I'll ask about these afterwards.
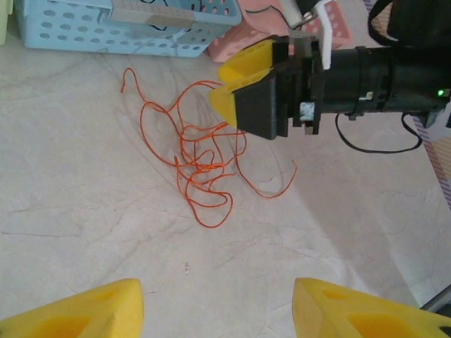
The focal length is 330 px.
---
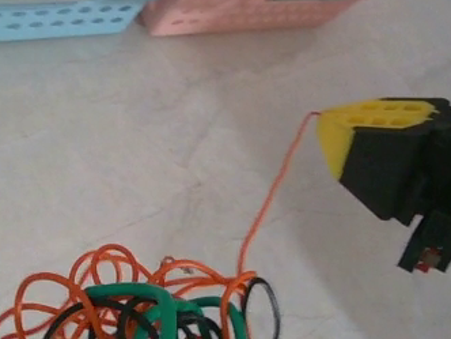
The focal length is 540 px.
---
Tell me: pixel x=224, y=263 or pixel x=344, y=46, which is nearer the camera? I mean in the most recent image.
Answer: Pixel x=224, y=263 is closer to the camera.
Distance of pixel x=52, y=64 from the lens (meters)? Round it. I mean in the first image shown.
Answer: I'd estimate 0.30 meters.
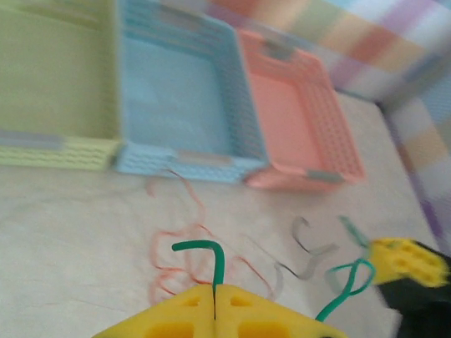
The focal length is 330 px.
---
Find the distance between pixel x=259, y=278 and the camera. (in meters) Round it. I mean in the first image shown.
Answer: Depth: 0.35 meters.
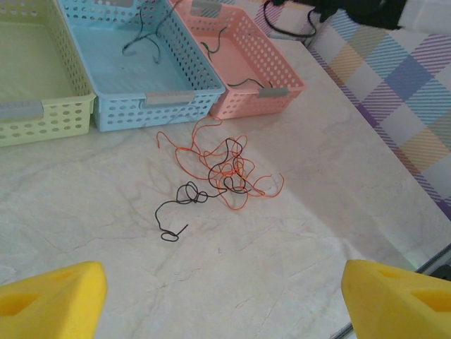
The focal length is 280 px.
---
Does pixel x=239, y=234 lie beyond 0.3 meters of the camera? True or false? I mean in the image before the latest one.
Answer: true
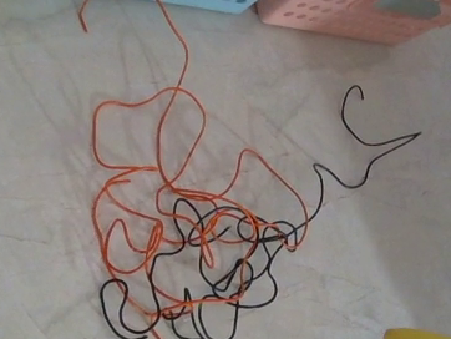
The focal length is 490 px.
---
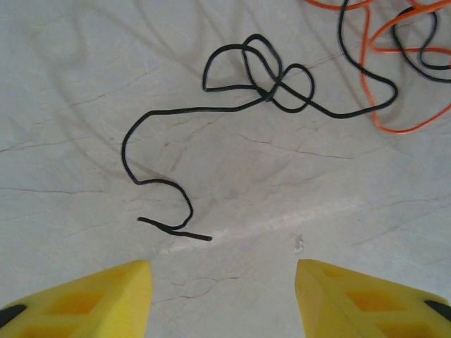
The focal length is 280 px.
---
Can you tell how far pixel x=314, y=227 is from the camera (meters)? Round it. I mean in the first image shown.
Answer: Looks like 0.43 meters.
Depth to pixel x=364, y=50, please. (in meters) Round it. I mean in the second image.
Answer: The camera is 0.53 meters from pixel x=364, y=50.
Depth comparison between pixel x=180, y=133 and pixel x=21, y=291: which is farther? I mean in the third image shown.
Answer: It's pixel x=180, y=133.
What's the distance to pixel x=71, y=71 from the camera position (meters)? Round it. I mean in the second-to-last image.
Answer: Looks like 0.32 meters.
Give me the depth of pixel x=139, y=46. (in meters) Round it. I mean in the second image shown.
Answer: Close to 0.40 meters.
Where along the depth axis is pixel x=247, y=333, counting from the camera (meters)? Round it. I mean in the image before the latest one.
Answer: Depth: 0.35 meters.
